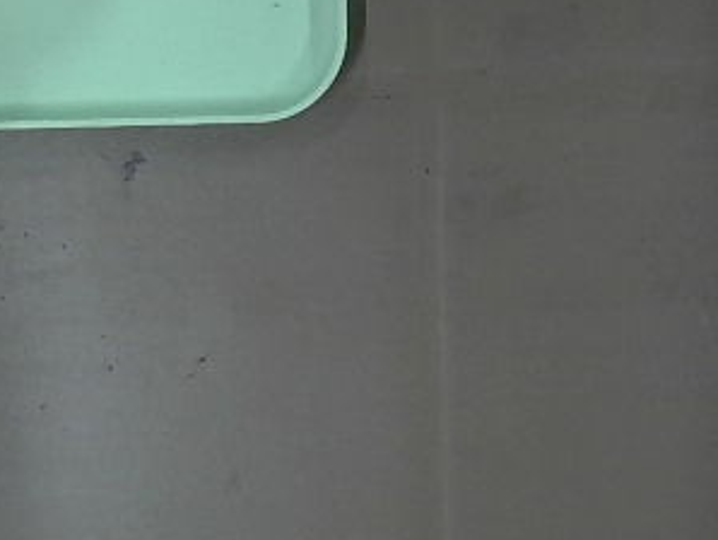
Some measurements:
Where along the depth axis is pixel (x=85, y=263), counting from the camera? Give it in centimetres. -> 44.9 centimetres
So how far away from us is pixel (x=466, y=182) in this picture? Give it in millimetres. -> 445 millimetres
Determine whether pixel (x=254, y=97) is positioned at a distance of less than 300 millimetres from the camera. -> no
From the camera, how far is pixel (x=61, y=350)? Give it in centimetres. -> 45.4 centimetres
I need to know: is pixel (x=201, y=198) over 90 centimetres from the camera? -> no
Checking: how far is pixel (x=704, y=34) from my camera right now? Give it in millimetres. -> 437 millimetres
